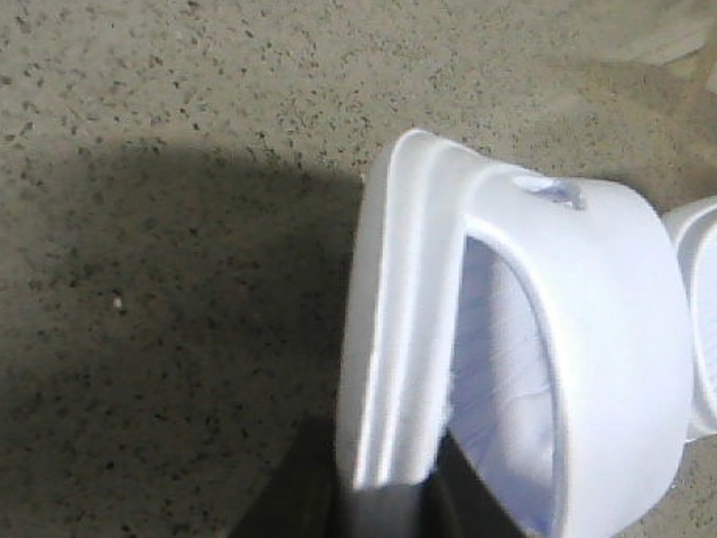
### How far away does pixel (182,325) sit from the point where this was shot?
0.214 m, roughly.

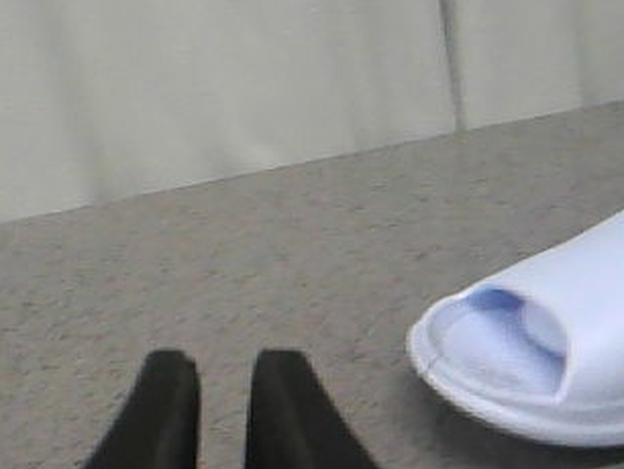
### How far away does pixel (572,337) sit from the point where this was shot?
0.372 m, roughly.

